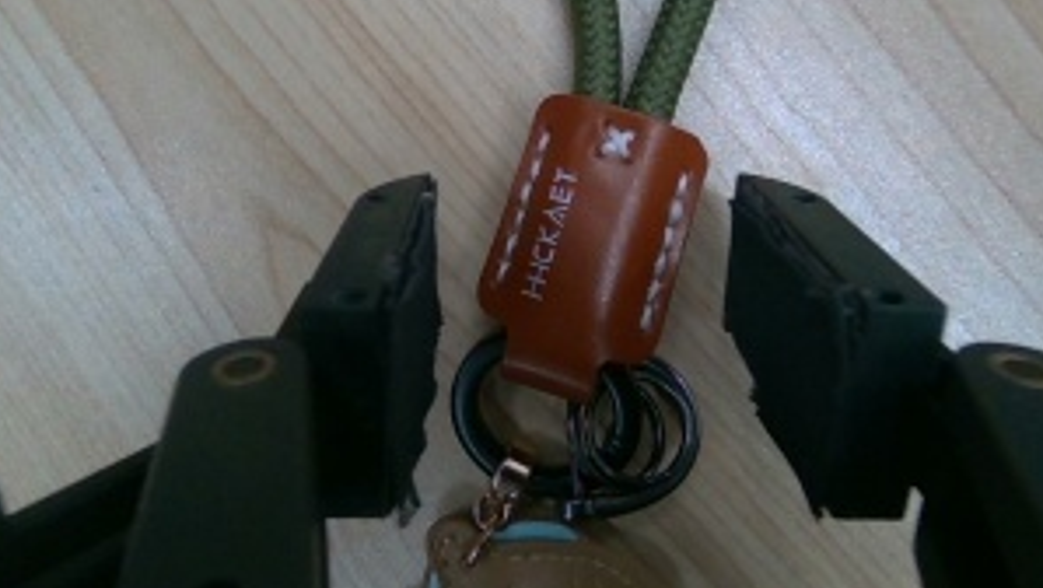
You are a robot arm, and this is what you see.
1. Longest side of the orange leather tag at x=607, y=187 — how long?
1.5 in.
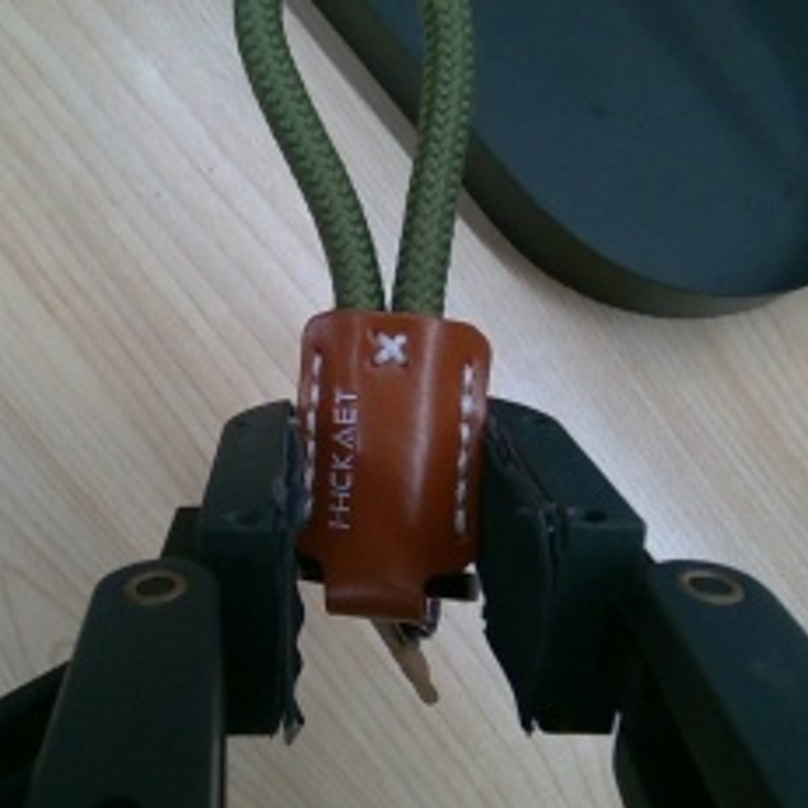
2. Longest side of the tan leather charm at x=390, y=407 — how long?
1.4 in.
